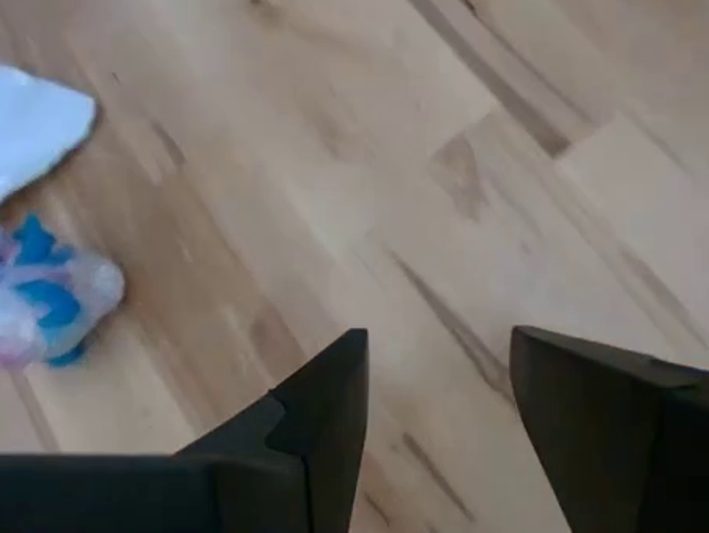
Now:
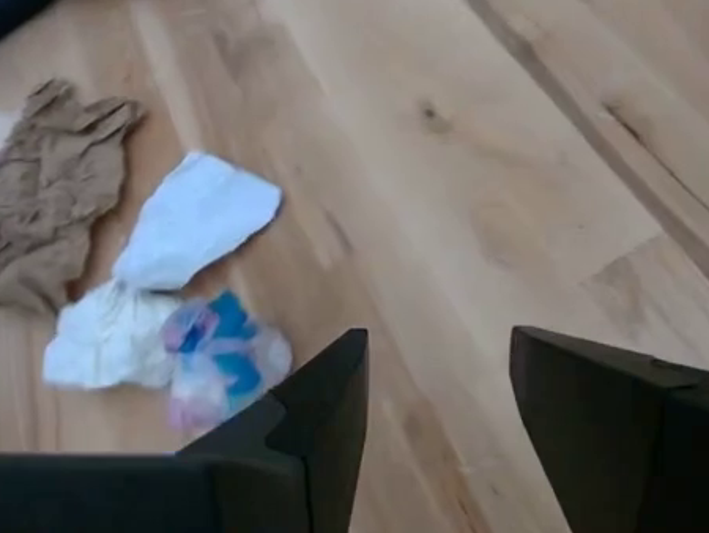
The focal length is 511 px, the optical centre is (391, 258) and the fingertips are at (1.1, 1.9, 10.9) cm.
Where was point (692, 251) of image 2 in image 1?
[526, 121]
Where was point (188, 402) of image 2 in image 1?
out of view
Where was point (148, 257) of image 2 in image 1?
out of view
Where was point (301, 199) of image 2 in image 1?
[120, 108]
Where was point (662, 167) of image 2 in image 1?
[496, 38]
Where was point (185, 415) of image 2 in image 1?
out of view
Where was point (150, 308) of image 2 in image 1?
out of view
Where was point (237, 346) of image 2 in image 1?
[44, 273]
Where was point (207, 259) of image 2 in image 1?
[13, 186]
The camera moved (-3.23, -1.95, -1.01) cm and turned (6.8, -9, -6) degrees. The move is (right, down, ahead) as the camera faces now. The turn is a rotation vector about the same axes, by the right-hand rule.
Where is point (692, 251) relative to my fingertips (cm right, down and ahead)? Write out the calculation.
In image 1: (526, 121)
Lens distortion: small
Without the rotation = (526, 121) rotated by (-6.8, 9, 6) degrees = (623, 198)
Shift in x = 623 - 692 = -69 px
Pixels from centre = 623 - 391 = 232 px
Depth = (focal length · move right - pixels from centre · move ahead) / shift = (511 · (-3.23) - 232 · (-1.01)) / (-69) = (-1650.53 - (-234.32)) / (-69) = -1416.21 / (-69) = 20.5 cm
Right of the camera ≈ 12.2 cm
Down from the camera ≈ -0.3 cm
From the fingertips = (right, down, depth) - fingertips = (12.2, -0.3, 20.5) - (1.1, 1.9, 10.9) = (11.1, -2.2, 9.6) cm
Between the fingers? no
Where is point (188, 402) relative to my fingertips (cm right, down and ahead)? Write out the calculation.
In image 1: out of view, so can't triangulate
Depth ≈ 20.1 cm
Right of the camera = (x - centre x) · depth / focal length = (188 - 391) · 20.1 / 511 = -8.0 cm
Down from the camera = (y - centre y) · depth / focal length = (402 - 258) · 20.1 / 511 = 5.7 cm
From the fingertips = (right, down, depth) - fingertips = (-8.0, 5.7, 20.1) - (1.1, 1.9, 10.9) = (-9.1, 3.8, 9.2) cm
Between the fingers? no
